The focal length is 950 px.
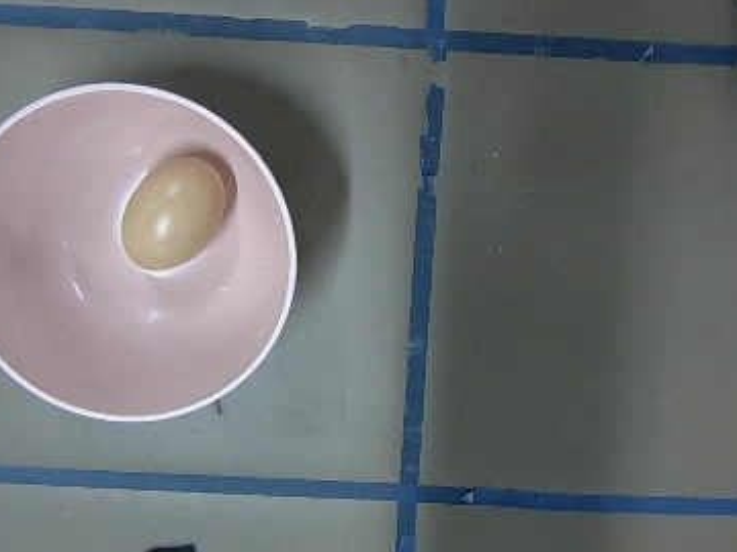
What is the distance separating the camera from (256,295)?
45.1 cm

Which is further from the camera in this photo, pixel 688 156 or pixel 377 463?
pixel 377 463

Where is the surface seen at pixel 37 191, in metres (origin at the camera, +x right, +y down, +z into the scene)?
(-0.156, -0.040, 0.455)

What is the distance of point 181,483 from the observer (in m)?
0.517

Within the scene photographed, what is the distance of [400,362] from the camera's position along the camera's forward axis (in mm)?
496

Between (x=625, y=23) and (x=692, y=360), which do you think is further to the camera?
(x=692, y=360)

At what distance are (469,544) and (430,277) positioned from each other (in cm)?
15.0

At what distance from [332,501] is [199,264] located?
14.8cm

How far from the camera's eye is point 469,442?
1.655 feet

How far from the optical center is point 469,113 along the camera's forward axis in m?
0.464

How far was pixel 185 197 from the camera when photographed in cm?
44.2

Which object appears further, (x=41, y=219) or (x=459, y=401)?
(x=459, y=401)

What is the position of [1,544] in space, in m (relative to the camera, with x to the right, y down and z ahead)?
(-0.197, 0.144, 0.527)

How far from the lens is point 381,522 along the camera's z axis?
0.517 m

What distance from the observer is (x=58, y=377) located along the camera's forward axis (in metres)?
0.436

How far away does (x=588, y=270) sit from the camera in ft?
1.576

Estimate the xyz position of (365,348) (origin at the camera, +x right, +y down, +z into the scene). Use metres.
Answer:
(-0.001, 0.038, 0.495)

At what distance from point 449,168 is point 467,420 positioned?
5.26 inches

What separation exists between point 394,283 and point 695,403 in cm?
17.1

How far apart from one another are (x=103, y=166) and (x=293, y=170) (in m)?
0.092

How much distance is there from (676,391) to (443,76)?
204 mm
